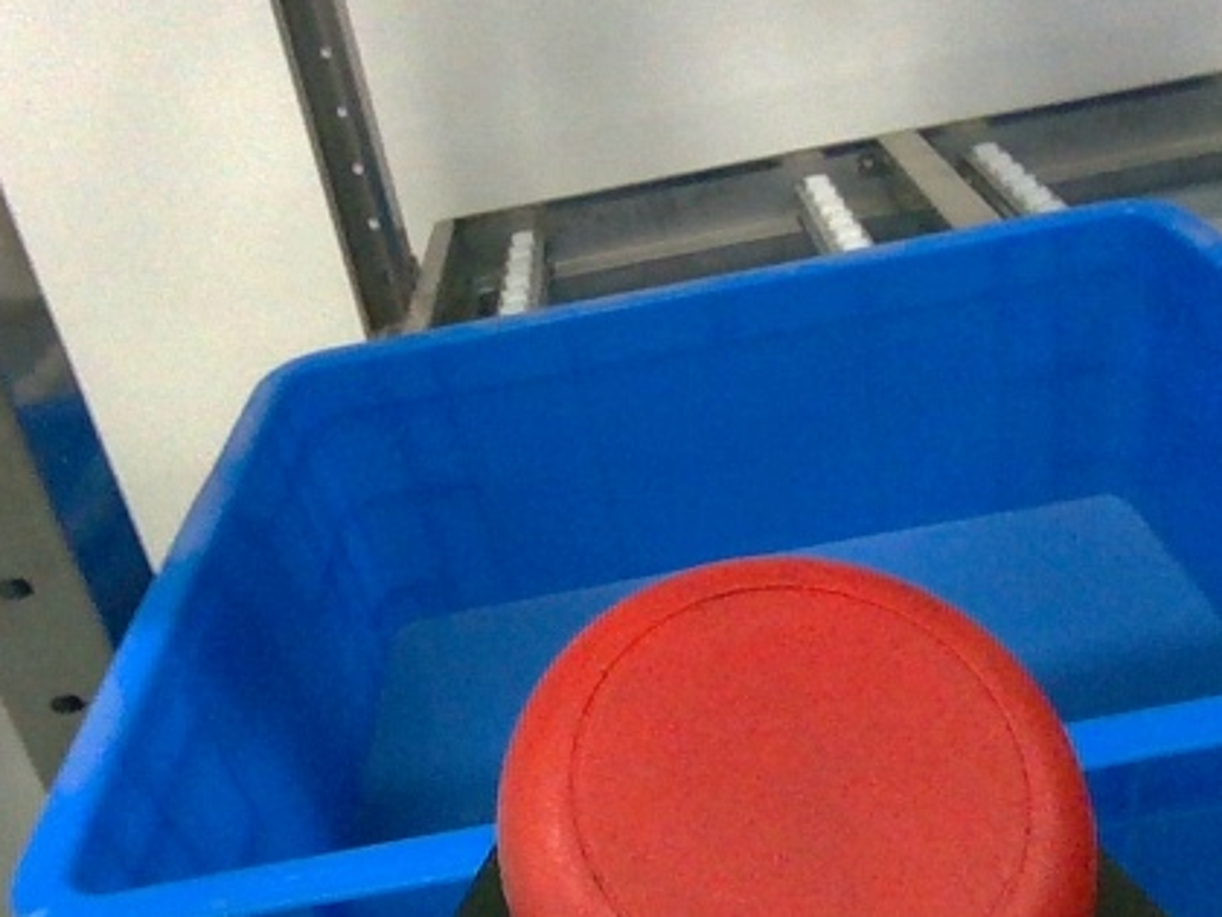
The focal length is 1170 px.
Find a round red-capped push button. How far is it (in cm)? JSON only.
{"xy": [798, 851], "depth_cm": 6.6}
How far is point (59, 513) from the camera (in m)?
0.409
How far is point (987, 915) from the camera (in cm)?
6.4
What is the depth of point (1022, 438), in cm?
59.2
